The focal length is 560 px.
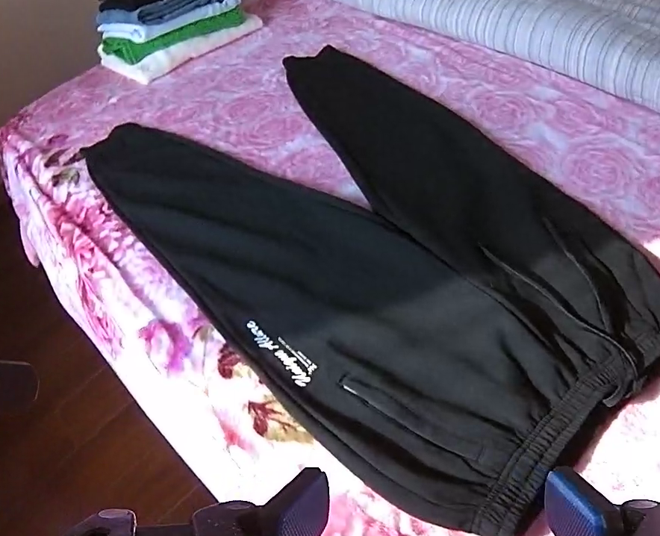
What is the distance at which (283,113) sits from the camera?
922 millimetres

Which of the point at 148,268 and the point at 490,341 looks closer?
the point at 490,341

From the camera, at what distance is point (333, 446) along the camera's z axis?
0.45m

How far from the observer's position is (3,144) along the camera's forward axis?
103.1cm

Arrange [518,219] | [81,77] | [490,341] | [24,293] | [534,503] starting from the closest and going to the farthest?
1. [534,503]
2. [490,341]
3. [518,219]
4. [81,77]
5. [24,293]

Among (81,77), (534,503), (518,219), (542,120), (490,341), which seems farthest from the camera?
(81,77)

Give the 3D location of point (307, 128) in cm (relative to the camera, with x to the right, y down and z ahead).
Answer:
(-4.0, -22.2, 87.2)

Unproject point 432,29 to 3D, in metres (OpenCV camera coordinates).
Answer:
(0.196, -0.512, 1.095)

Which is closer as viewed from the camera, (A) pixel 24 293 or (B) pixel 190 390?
(B) pixel 190 390

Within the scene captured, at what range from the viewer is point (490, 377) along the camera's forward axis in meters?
0.47

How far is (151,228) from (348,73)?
1.564ft

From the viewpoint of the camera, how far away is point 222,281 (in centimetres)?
62.9

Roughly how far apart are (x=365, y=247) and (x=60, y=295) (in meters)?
0.73

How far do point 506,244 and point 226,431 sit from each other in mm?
355

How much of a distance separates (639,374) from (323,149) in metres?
0.55

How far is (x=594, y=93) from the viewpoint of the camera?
86.7 cm

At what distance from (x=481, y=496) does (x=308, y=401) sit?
17.6 centimetres

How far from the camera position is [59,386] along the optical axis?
1.18 m

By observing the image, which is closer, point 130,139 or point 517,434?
point 517,434

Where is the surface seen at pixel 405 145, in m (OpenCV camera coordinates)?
(0.103, -0.176, 0.779)

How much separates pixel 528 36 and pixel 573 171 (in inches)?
14.59

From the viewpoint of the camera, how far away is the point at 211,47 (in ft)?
3.78

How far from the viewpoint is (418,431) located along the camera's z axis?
1.458ft
